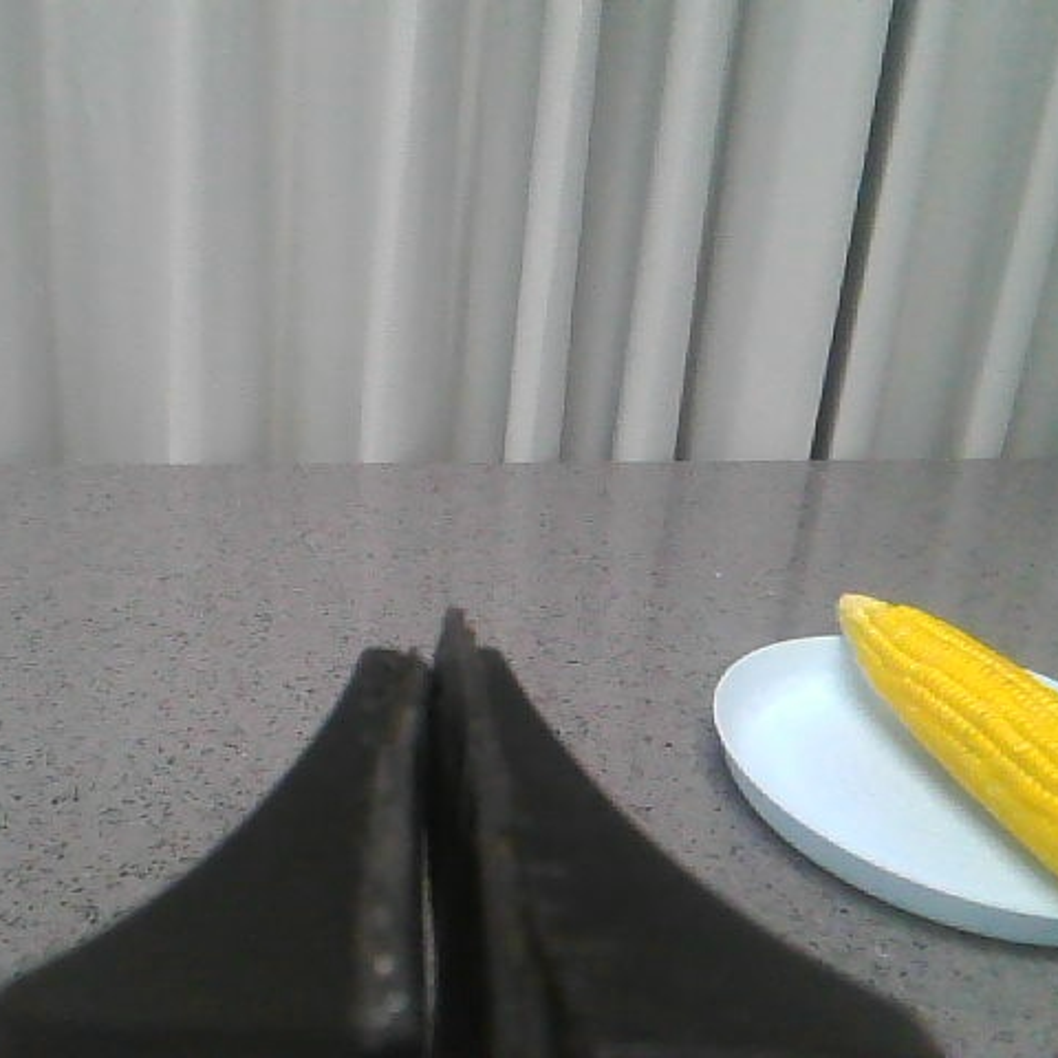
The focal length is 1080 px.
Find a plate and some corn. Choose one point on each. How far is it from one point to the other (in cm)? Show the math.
Plate: pixel (823, 759), depth ≈ 44.1 cm
Corn: pixel (1043, 765), depth ≈ 38.0 cm
Gap in the image plane ≈ 5.6 cm
Depth gap = 44.1 - 38.0 = 6.1 cm
Straight-line distance = sqrt(gap in the image plane^2 + depth gap^2) = sqrt(5.6^2 + 6.1^2) = 8.3 cm
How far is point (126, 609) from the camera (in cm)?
54.1
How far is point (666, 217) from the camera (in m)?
0.765
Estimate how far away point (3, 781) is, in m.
0.403
